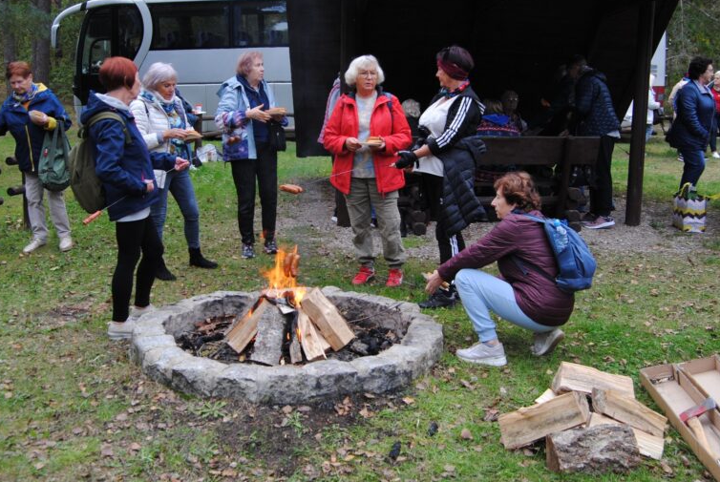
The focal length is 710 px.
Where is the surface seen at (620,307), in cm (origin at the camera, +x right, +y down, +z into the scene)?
(204, 52, 558)

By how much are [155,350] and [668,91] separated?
2331cm

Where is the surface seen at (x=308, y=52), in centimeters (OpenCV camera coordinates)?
(-58, -216, 801)

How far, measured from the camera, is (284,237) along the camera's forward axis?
7.70 meters

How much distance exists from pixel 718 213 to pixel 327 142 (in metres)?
5.88

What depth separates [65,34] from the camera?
2433cm

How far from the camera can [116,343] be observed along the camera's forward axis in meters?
4.66

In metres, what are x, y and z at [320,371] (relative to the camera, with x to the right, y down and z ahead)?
(-0.21, 0.70, 3.82)

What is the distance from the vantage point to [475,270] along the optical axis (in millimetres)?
4390

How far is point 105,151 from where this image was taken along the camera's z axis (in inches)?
162

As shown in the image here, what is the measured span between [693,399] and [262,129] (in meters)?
4.05

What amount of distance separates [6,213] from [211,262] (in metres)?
3.59

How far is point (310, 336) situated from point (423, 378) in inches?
28.1

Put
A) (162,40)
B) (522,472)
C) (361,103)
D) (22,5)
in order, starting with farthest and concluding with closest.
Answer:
(162,40), (22,5), (361,103), (522,472)

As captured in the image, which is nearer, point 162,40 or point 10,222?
point 10,222

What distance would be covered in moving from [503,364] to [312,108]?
4882mm

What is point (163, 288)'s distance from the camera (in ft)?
19.0

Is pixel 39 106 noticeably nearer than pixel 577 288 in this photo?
No

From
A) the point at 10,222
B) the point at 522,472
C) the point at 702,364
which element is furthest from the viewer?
the point at 10,222

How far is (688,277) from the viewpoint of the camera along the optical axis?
6444 millimetres

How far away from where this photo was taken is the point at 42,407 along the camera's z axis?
3838 millimetres

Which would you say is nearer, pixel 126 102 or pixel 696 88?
pixel 126 102

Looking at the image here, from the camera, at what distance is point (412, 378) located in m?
4.06
